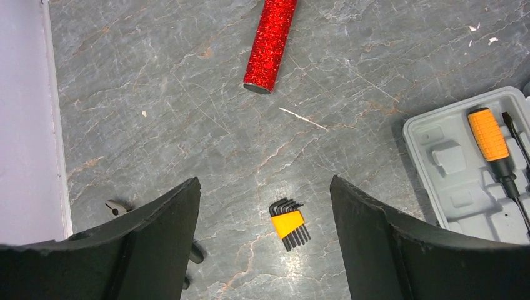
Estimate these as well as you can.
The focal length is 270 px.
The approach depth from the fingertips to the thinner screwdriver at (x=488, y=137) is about 10.6 cm.
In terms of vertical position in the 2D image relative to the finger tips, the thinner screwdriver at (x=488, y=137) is further up.
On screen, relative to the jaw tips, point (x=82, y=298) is lower.
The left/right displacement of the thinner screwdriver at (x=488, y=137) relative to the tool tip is 22.9 cm right.
